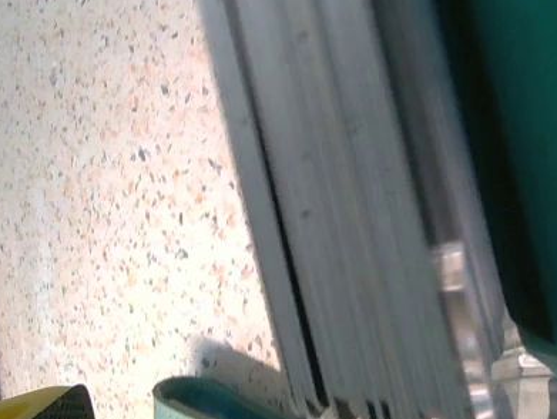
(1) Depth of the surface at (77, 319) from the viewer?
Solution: About 9.9 inches.
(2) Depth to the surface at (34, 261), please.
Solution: About 11.0 inches.
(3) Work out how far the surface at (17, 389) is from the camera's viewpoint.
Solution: About 12.6 inches.
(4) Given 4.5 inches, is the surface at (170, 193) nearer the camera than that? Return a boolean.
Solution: False
